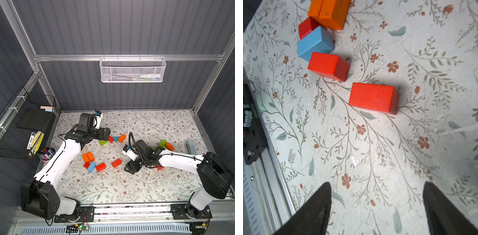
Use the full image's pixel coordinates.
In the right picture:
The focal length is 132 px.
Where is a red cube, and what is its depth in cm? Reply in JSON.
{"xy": [306, 27], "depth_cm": 23.0}
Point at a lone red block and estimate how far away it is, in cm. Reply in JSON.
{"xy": [373, 97], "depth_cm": 16.1}
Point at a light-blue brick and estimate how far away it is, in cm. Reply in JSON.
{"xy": [314, 43], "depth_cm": 21.7}
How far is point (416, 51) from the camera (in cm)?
17.6
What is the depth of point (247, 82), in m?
0.35
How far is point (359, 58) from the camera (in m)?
0.21
